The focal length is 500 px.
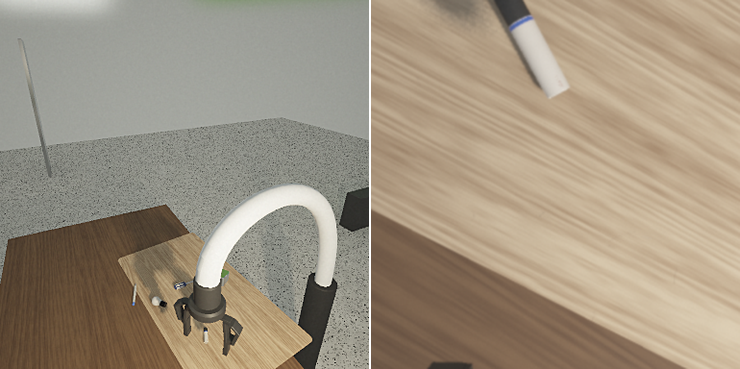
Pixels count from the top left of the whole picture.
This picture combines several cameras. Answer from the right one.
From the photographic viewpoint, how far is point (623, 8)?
0.666 feet

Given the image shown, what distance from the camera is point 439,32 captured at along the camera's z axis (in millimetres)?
213

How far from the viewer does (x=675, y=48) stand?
204 mm

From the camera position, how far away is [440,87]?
0.219 m

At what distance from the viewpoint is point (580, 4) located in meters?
0.205

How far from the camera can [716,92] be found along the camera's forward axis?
0.207m

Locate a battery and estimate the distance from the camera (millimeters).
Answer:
(530, 41), 200 millimeters
